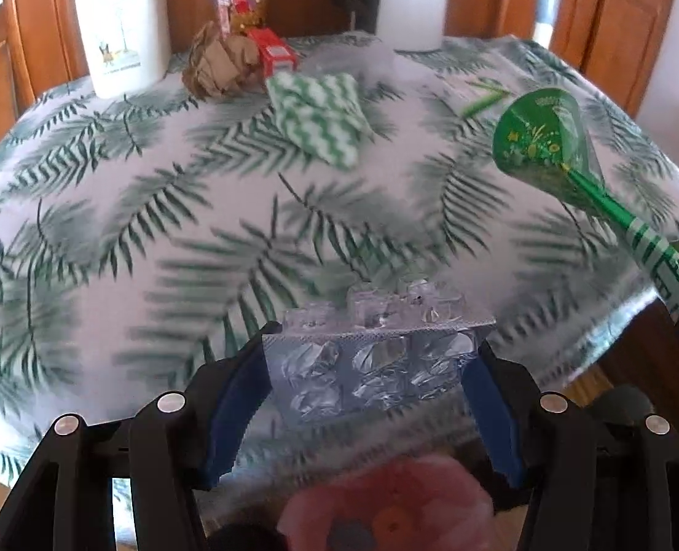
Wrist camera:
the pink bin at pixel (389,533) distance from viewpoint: 63.9cm
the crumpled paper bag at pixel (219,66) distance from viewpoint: 29.8cm
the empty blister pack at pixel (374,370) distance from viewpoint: 9.8cm
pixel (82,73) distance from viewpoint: 43.0cm
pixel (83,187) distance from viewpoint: 24.0cm
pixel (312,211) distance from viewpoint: 22.5cm
